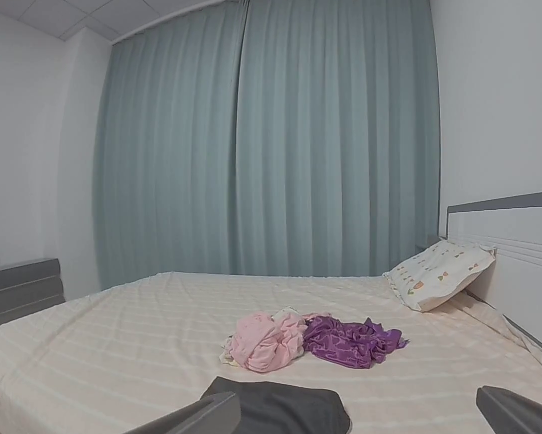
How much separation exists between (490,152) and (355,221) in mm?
1075

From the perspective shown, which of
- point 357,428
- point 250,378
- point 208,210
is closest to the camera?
point 357,428

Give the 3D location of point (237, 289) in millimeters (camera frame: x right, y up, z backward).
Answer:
(-190, -382, -1395)

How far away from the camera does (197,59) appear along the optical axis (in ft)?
7.685

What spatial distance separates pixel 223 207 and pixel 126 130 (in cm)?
141.7

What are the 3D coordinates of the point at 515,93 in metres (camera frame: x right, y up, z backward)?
(0.844, 0.517, -0.657)

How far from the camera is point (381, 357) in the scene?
1.785 ft

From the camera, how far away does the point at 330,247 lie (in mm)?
1895

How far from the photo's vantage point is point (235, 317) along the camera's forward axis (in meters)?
0.972

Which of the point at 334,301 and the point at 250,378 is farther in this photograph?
the point at 334,301

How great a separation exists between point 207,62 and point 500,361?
9.271 feet

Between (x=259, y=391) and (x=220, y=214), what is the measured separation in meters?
1.823

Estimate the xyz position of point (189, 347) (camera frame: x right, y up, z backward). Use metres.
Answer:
(-0.265, -0.375, -0.739)

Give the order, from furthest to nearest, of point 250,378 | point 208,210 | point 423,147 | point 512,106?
point 208,210
point 423,147
point 512,106
point 250,378

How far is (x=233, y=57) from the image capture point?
221.4 cm

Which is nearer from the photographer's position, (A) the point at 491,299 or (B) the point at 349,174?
(A) the point at 491,299

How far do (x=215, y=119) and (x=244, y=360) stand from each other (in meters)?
2.064

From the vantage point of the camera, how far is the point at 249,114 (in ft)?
7.018

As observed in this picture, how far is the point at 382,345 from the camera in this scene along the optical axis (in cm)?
57.5

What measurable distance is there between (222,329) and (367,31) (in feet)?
7.605

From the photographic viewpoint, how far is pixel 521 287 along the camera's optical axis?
536 millimetres

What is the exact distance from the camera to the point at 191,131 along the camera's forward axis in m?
2.322
